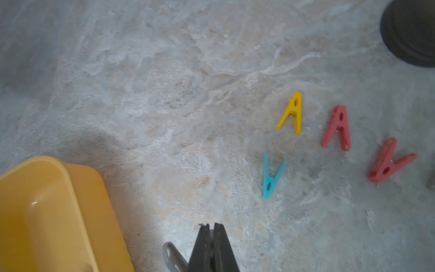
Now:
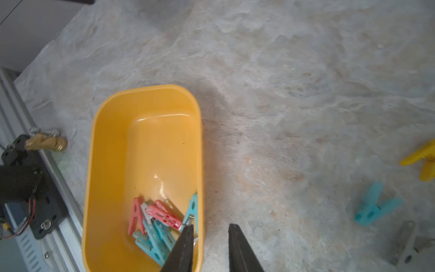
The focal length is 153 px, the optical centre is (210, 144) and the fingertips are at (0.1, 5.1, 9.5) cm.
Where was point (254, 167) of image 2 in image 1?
[165, 191]
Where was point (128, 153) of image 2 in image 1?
[34, 242]
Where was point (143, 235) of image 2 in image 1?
out of view
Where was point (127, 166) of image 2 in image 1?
[38, 256]
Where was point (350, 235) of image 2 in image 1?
[265, 211]
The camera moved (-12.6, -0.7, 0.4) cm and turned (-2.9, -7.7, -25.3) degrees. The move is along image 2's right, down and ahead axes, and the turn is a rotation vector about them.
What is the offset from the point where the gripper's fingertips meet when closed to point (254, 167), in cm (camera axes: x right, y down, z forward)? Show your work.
Match in image 1: (165, 191)
Lens distortion: small
Without the rotation = (165, 191) rotated by (2.9, 7.7, 25.3) degrees = (173, 163)
Parallax in x = 173 - 254 = -81 px
Pixels from centre = 173 - 210 = -37 px
Depth = (focal length × move right - pixels from centre × move ahead) / parallax = (153 × (-12.6) - (-37) × 0.4) / (-81) = (-1927.8 - (-14.8)) / (-81) = -1913 / (-81) = 23.6 cm
Right of the camera ≈ 6.9 cm
Down from the camera ≈ 3.4 cm
From the fingertips = (right, down, depth) - fingertips = (6.9, 3.4, 23.6) - (0.1, 5.1, 9.5) = (6.8, -1.7, 14.1) cm
Between the fingers? no
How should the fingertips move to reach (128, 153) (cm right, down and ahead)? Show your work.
Match in image 1: (34, 242)
Lens distortion: small
Without the rotation = (34, 242) rotated by (2.9, 7.7, 25.3) degrees = (59, 152)
Parallax in x = 59 - 128 = -69 px
Pixels from centre = 59 - 210 = -151 px
Depth = (focal length × move right - pixels from centre × move ahead) / parallax = (153 × (-12.6) - (-151) × 0.4) / (-69) = (-1927.8 - (-60.4)) / (-69) = -1867.4 / (-69) = 27.1 cm
Right of the camera = (x - centre x) × depth / focal length = (128 - 210) × 27.1 / 153 = -14.5 cm
Down from the camera = (y - centre y) × depth / focal length = (153 - 144) × 27.1 / 153 = 1.6 cm
From the fingertips = (right, down, depth) - fingertips = (-14.5, 1.6, 27.1) - (0.1, 5.1, 9.5) = (-14.6, -3.5, 17.6) cm
Between the fingers? no
